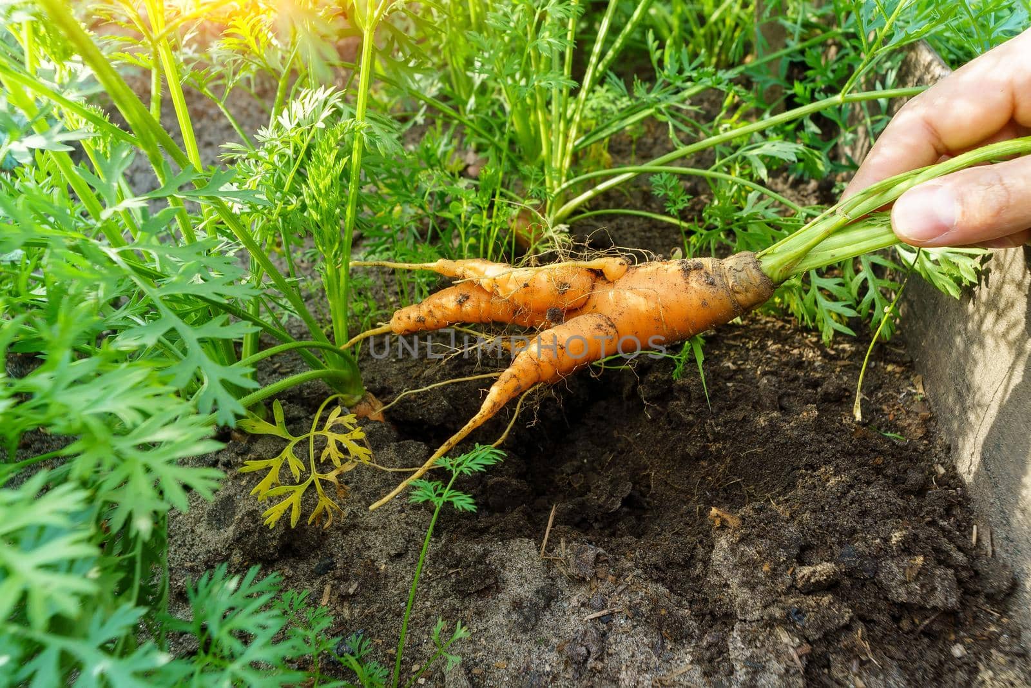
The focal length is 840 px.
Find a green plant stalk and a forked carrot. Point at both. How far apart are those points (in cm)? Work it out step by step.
Green plant stalk: pixel (727, 139), depth: about 33.7 cm
Forked carrot: pixel (582, 314), depth: about 33.9 cm
Gap in the image plane: about 9.1 cm
Depth gap = 33.9 - 33.7 = 0.2 cm
Distance = sqrt(gap in the image plane^2 + depth gap^2) = sqrt(9.1^2 + 0.2^2) = 9.1 cm
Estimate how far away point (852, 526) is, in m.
0.284
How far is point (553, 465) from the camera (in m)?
0.336
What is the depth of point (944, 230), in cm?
26.5
